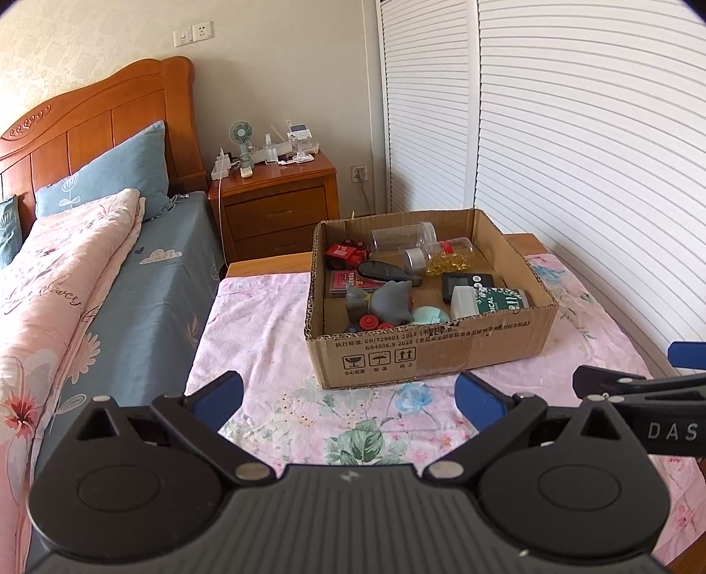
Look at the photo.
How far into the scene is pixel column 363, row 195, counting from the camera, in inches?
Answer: It's roughly 64.9 inches from the lens.
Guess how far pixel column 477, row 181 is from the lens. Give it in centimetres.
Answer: It's 81.1 centimetres away.
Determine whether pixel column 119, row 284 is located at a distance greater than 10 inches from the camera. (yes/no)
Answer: yes
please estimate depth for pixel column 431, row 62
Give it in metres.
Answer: It's about 0.843 metres away.
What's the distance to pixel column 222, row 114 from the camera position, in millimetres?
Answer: Close to 1206 millimetres.
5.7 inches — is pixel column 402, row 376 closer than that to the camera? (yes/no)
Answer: no
